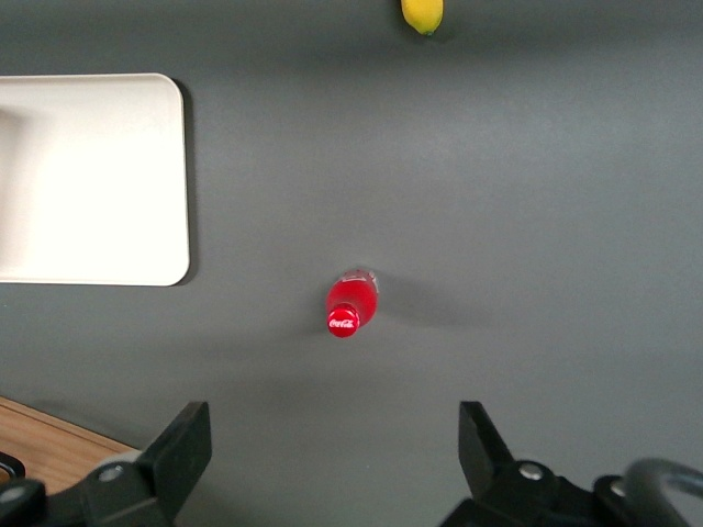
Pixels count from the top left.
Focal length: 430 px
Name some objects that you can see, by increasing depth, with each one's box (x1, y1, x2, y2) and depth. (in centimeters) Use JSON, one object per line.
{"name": "red Coca-Cola bottle", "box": [326, 269, 379, 338], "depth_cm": 38.9}
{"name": "white tray", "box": [0, 74, 189, 285], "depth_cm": 54.6}

